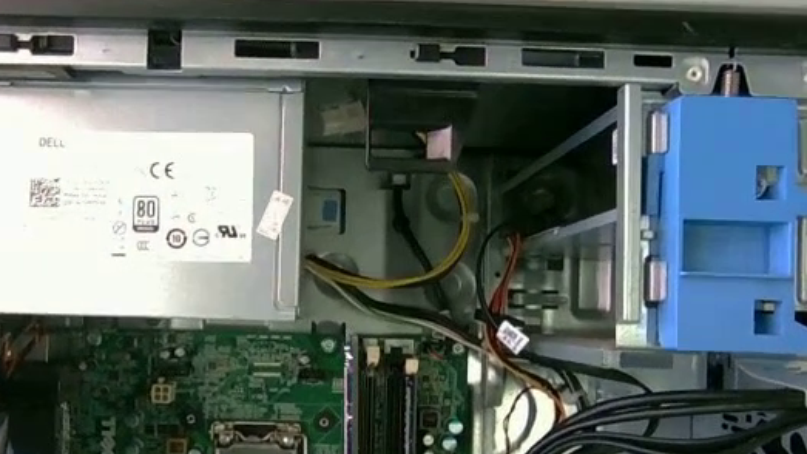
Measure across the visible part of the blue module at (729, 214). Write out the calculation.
Actual span ~ 8.0 cm
Endpoints: (729, 98), (729, 351)
Span in the image = 351 - 98 = 253 px
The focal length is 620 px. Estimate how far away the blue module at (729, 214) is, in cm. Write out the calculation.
Distance = focal length * actual span / span in the image = 620 * 8.0 / 253 = 19.6 cm
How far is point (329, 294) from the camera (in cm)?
35.3
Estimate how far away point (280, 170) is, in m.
0.203
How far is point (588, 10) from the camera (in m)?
0.186
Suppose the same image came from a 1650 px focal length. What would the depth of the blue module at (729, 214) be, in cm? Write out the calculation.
Distance = focal length * actual span / span in the image = 1650 * 8.0 / 253 = 52.2 cm
